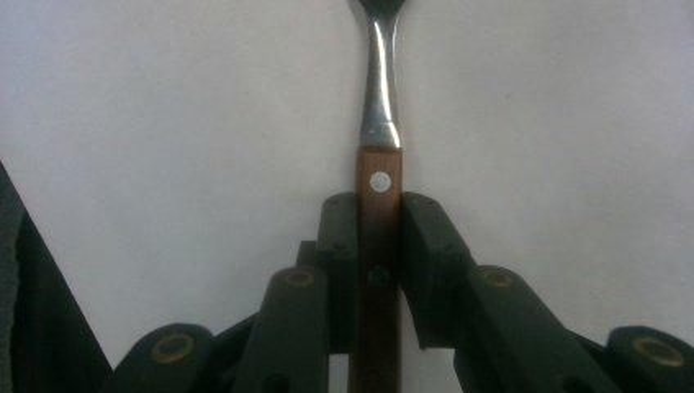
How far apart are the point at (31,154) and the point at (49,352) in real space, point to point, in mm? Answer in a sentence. Between the point at (31,154) and the point at (49,352), the distance is 70 millimeters.
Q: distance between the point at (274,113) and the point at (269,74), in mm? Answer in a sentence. As the crow flies, the point at (274,113) to the point at (269,74) is 13 millimeters.
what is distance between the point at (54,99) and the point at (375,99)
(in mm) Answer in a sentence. The distance of the point at (54,99) from the point at (375,99) is about 107 millimeters.
